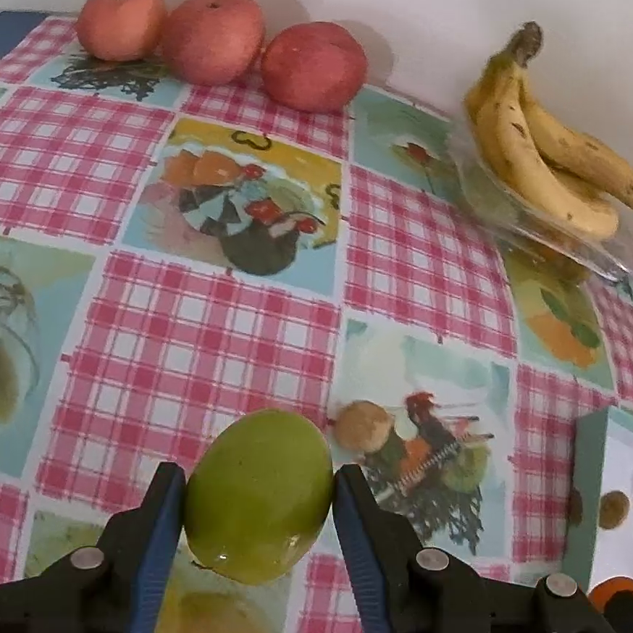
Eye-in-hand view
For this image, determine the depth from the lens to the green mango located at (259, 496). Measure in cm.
It's 10.3cm away.
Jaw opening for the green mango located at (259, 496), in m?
I'd estimate 0.036m.
